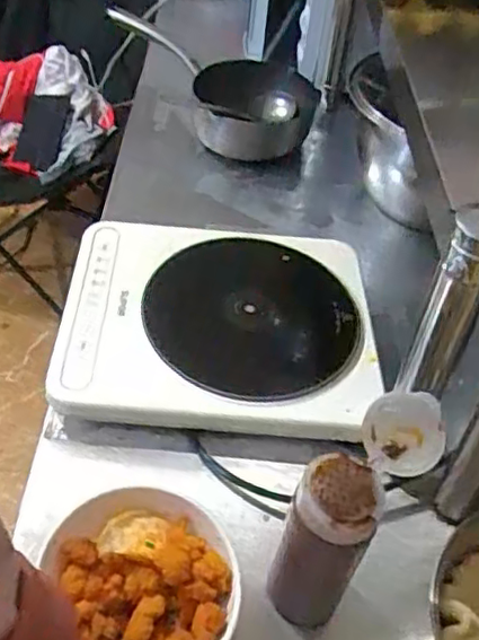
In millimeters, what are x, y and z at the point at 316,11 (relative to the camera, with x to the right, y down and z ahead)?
(117, -465, 1010)

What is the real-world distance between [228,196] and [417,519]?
1.594ft

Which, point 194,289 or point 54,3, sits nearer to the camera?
point 194,289

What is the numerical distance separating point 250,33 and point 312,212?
0.506 metres

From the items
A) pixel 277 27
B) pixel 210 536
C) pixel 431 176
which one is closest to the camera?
pixel 210 536

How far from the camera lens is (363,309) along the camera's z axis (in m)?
0.713

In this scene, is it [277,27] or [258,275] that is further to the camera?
[277,27]

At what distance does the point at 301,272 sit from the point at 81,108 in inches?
41.22

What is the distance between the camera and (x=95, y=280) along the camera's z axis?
0.702 m

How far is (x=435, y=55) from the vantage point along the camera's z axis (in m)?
0.757

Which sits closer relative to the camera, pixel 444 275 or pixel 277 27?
pixel 444 275

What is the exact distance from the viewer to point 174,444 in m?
0.625

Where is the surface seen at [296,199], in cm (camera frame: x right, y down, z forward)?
(7.6, -16.0, 90.6)

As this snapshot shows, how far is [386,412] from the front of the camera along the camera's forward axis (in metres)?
0.453

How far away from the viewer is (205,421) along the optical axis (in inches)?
24.33

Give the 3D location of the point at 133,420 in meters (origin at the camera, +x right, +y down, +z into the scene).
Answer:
(-0.094, 0.088, 0.613)

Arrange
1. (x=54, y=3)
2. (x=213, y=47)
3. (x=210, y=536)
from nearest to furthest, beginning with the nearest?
1. (x=210, y=536)
2. (x=213, y=47)
3. (x=54, y=3)

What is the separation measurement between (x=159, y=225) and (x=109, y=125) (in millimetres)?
872

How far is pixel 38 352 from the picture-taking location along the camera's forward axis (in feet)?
5.017

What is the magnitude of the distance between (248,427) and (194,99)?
509mm

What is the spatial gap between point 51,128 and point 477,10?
3.671ft

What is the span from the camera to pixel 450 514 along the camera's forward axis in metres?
0.601

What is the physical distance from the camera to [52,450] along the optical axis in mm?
617
